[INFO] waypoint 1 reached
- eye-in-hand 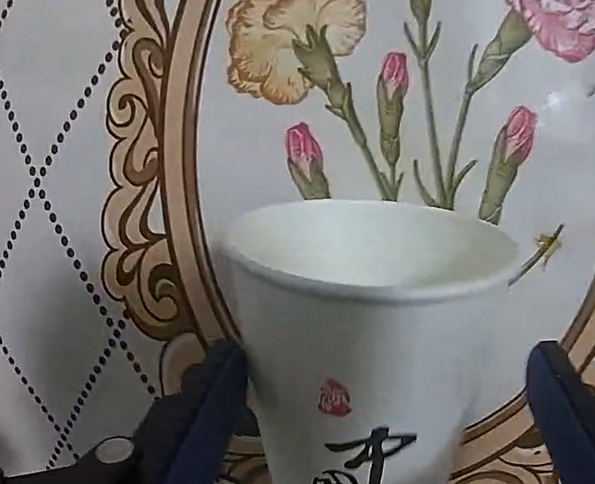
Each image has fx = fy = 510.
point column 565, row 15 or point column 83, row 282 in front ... point column 565, row 15
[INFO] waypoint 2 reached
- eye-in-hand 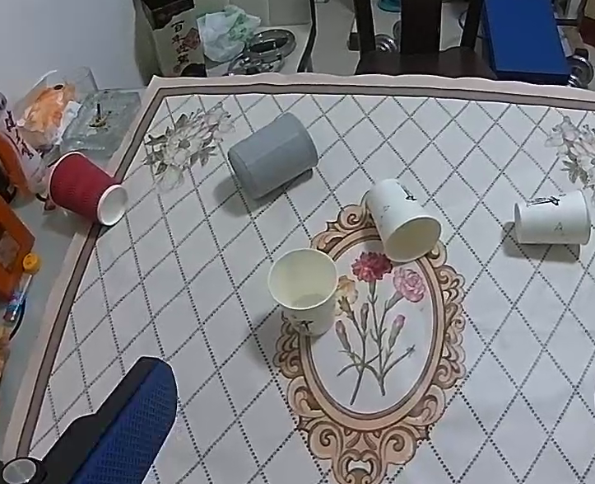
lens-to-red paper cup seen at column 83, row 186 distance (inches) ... 26.9
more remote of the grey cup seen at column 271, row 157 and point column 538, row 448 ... grey cup seen at column 271, row 157
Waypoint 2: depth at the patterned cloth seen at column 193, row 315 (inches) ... 24.3
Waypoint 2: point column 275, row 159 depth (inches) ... 25.9
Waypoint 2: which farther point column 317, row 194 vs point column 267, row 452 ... point column 317, row 194
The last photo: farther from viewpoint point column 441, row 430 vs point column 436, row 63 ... point column 436, row 63
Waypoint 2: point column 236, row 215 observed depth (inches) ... 27.4
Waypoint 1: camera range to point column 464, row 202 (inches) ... 6.0
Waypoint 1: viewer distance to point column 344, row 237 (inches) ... 5.8
